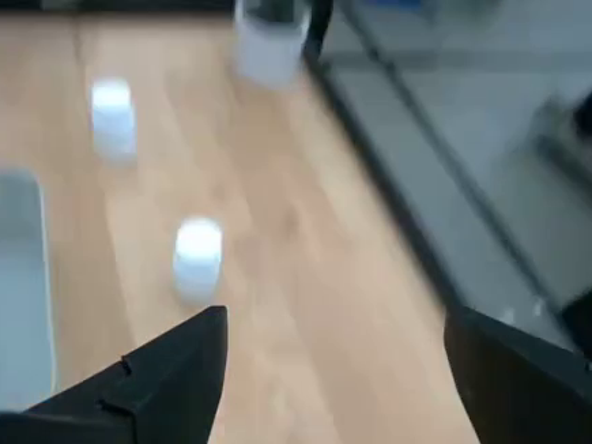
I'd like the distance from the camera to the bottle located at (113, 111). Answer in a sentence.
The camera is separated from the bottle located at (113, 111) by 411 mm.
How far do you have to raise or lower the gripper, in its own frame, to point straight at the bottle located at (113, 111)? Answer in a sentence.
From the hand camera's perspective, the bottle located at (113, 111) is offset from the gripper centerline by 31 mm up.
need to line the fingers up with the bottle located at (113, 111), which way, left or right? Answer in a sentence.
Aligning the TCP with the bottle located at (113, 111) requires a shift to the left.
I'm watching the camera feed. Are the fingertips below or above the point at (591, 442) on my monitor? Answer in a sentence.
In the image, the fingertips are above the point at (591, 442).
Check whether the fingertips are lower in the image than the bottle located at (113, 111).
Yes.
